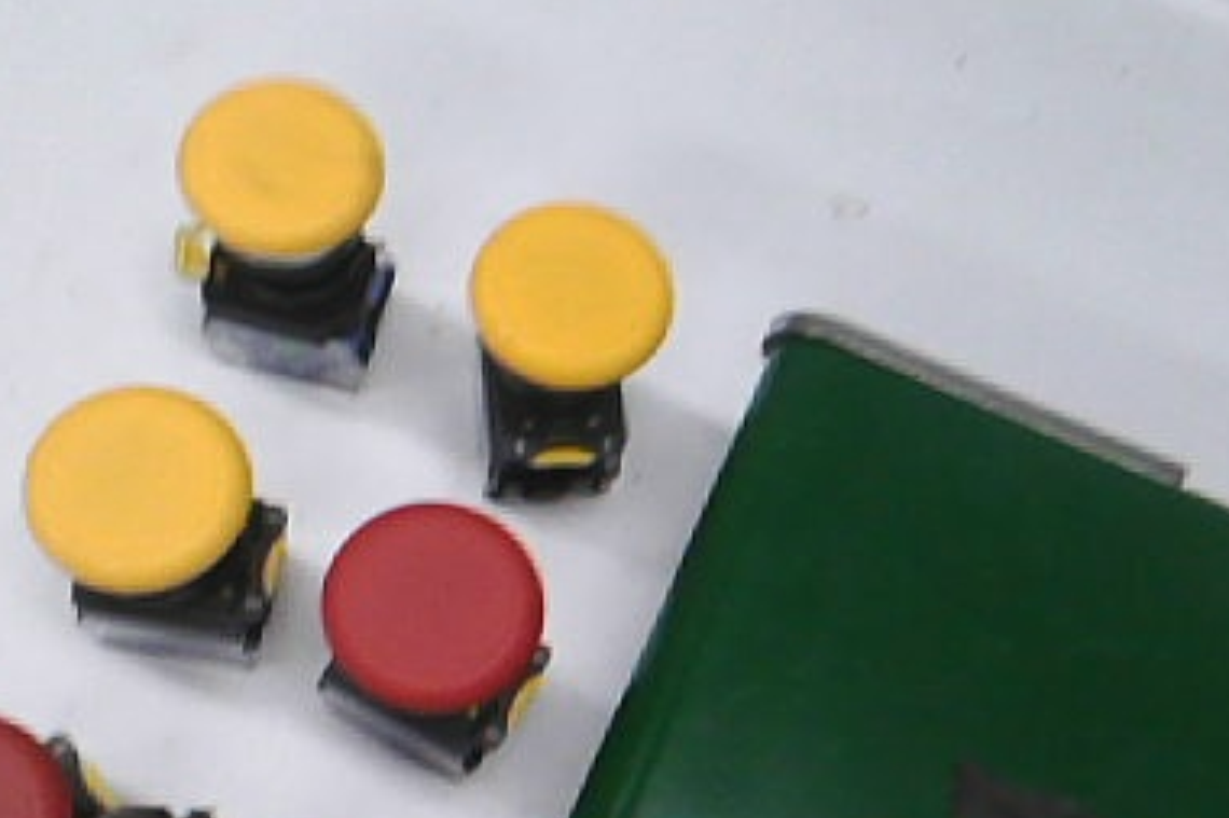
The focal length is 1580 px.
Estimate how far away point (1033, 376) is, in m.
0.38
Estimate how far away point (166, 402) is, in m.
0.28
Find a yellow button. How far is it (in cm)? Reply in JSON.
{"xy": [137, 480], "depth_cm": 27.3}
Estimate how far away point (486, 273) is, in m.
0.29
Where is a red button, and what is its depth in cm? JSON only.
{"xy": [431, 606], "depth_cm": 27.0}
